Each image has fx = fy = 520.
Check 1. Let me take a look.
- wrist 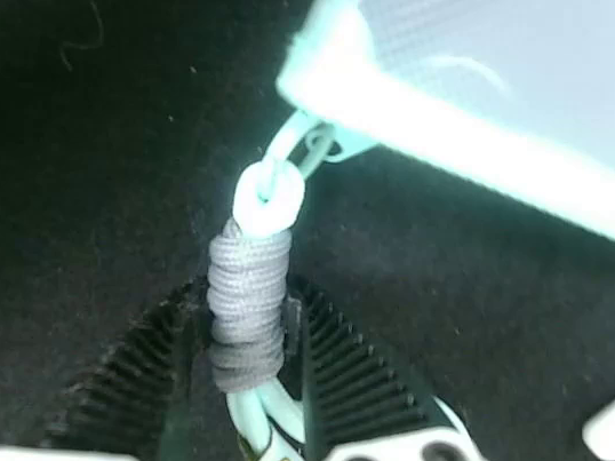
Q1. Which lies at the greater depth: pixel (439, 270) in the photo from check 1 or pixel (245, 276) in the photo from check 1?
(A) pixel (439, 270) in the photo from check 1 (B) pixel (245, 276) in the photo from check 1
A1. A

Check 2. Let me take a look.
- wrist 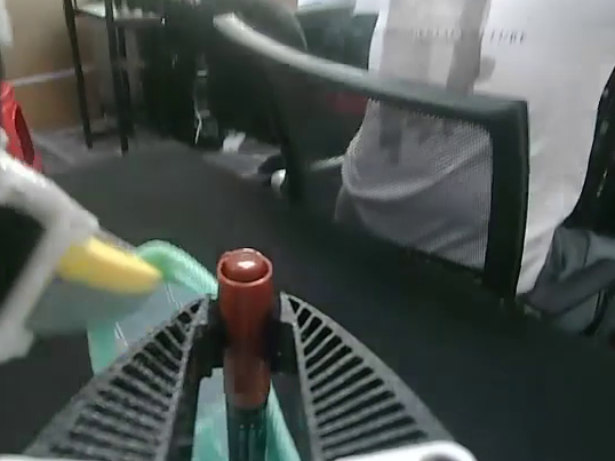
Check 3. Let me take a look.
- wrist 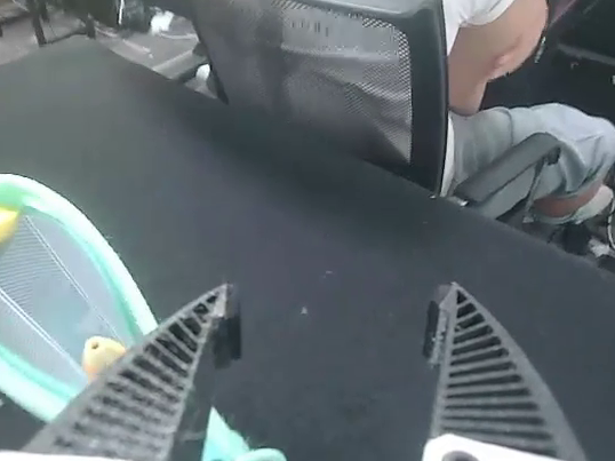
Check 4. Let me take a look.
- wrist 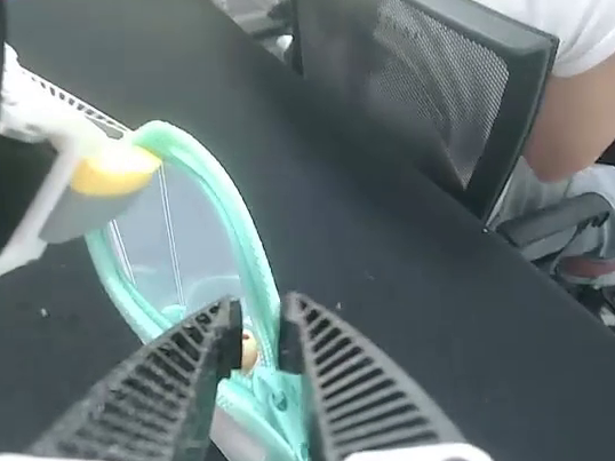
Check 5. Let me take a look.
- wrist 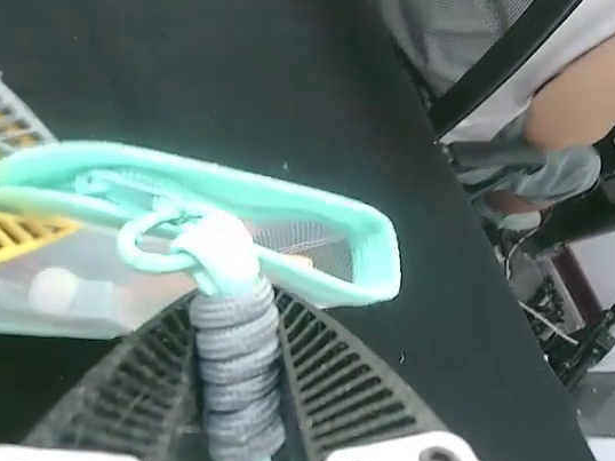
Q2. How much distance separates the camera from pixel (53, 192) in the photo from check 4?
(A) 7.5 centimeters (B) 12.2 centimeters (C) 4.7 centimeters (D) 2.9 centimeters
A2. B

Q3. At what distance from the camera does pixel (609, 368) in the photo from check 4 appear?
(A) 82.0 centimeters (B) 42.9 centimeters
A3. B

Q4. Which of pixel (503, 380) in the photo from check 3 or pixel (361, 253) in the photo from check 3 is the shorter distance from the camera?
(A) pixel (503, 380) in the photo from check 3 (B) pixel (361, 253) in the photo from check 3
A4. A

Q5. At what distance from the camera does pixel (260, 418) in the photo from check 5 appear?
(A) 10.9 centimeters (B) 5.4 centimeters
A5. A

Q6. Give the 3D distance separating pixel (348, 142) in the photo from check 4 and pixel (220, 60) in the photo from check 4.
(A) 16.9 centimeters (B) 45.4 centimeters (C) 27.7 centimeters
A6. A

